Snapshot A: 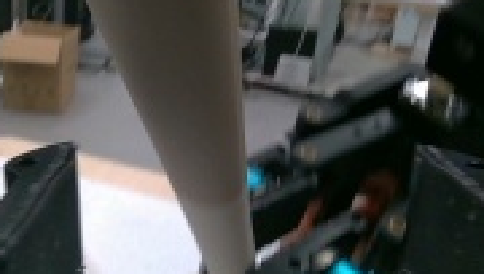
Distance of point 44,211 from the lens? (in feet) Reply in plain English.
0.3ft.
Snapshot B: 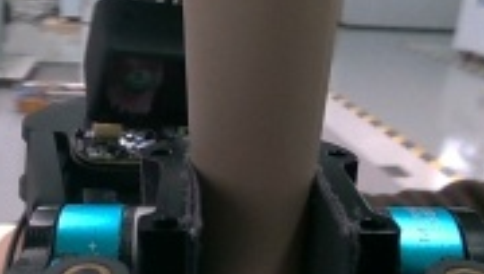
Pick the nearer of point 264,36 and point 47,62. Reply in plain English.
Point 264,36 is in front.
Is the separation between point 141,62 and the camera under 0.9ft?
Yes
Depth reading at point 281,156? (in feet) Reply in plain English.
Looks like 0.3ft.
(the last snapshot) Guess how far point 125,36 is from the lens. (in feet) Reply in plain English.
It's roughly 0.5ft from the lens.
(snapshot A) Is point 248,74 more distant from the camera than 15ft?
No
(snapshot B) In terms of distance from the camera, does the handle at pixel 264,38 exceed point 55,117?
No
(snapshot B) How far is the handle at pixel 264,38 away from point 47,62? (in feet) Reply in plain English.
roughly 12.1ft
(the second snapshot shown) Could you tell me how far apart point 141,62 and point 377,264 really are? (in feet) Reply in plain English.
The distance is about 0.3ft.
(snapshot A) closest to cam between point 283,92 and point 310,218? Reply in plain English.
Point 310,218 is the nearer one.
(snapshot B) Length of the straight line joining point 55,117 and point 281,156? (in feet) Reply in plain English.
About 0.3ft apart.
